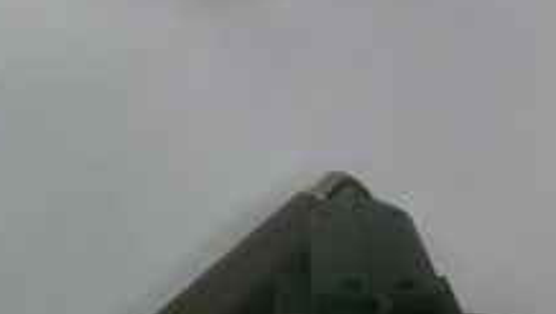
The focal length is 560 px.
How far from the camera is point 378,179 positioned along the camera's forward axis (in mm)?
134

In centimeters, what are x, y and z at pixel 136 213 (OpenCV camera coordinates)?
(-3.1, 1.3, 12.3)

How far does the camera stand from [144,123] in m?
0.137

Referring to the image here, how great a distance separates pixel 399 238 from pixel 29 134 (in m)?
0.092

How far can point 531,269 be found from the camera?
4.90 inches

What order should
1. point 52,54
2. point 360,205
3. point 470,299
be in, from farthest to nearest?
point 52,54 > point 470,299 > point 360,205

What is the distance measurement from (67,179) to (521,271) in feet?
0.348

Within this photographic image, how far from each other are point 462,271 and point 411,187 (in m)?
0.024

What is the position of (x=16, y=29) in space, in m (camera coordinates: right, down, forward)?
(-0.067, -0.033, 0.150)

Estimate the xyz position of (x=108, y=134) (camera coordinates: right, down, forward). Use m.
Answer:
(-0.040, -0.005, 0.135)

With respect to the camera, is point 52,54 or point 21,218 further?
point 52,54

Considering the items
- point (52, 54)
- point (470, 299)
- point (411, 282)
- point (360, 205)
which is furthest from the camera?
point (52, 54)

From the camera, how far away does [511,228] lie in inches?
5.12

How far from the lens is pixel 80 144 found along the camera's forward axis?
0.132 metres

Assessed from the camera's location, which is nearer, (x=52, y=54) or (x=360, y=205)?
(x=360, y=205)

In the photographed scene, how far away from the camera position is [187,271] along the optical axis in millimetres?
117

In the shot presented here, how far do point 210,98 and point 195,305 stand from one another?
0.228ft

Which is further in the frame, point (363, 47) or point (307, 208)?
point (363, 47)

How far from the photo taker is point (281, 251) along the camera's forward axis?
92mm

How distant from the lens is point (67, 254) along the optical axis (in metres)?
0.117

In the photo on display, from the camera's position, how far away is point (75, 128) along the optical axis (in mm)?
135

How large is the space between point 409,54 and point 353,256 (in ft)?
0.302

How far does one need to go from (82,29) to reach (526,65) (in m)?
0.125
